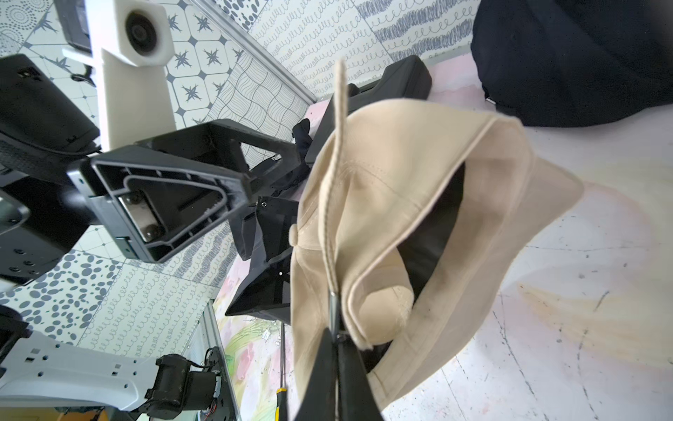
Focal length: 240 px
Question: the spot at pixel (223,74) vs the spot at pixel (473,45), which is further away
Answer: The spot at pixel (223,74).

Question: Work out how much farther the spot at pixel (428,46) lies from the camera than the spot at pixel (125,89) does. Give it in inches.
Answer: 12.3 in.

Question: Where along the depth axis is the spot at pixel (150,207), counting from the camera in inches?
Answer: 5.6 in.

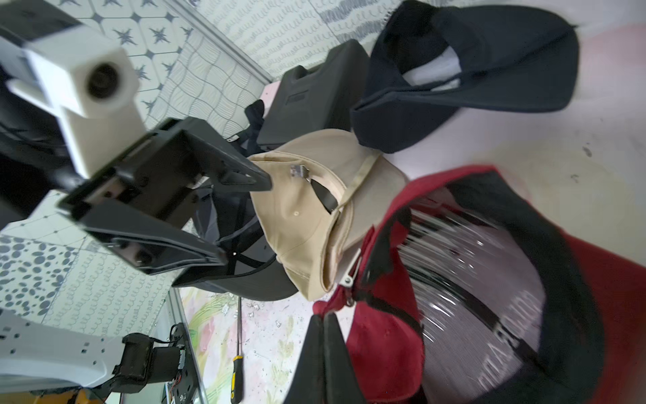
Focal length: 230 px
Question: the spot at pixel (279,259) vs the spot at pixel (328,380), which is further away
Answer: The spot at pixel (279,259).

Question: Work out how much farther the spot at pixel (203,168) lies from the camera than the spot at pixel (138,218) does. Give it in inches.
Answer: 2.9 in.

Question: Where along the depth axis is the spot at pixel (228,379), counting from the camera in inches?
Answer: 15.8 in.

